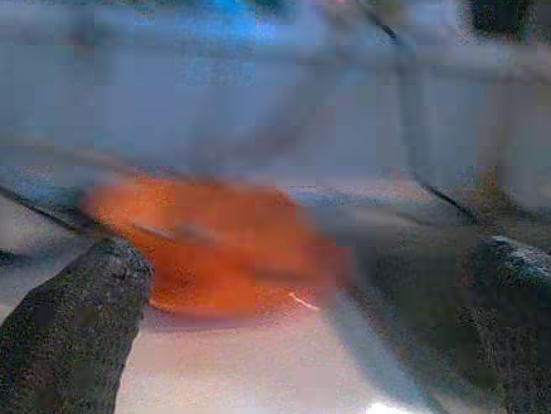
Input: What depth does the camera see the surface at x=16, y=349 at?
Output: 6.3cm.
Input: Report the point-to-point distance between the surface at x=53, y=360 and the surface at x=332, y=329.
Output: 32.6cm.
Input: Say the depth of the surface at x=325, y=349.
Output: 34.7cm.
